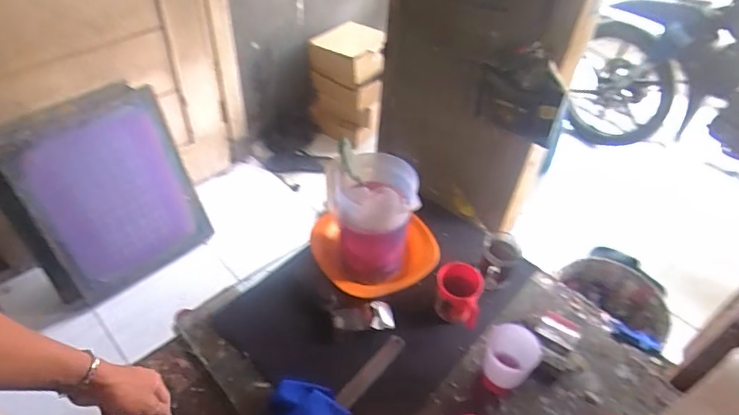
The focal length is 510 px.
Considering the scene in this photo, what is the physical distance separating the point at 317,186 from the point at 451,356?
1364 mm

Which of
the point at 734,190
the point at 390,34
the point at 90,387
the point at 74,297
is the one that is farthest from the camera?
the point at 734,190

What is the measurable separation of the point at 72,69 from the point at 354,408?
133.1cm

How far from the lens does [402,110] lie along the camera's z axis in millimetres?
1087

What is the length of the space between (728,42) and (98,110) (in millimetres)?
2089

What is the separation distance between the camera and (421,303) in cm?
96.0

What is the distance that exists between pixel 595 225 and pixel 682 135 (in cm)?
50.3

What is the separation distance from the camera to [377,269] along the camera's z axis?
91.2 cm

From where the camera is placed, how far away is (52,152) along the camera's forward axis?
152.3 cm

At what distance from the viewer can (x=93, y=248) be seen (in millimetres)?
1628

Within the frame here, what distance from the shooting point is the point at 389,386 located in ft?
2.70

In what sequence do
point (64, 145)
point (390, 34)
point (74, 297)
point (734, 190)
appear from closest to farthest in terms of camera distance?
point (390, 34) → point (64, 145) → point (74, 297) → point (734, 190)

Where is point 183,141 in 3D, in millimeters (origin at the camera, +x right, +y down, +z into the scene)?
(-684, -244, 1856)

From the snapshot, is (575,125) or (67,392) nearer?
(67,392)

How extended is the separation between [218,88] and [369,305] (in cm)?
144.6

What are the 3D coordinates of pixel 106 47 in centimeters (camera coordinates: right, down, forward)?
(-81.0, -49.2, 155.3)

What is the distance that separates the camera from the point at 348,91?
82.24 inches

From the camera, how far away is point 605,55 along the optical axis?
203.6 centimetres

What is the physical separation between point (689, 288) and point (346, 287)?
69.75 inches

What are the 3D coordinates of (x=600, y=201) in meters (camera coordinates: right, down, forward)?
(0.995, -0.027, 2.174)

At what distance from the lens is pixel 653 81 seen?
1959 mm

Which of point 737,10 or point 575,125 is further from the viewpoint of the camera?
point 575,125
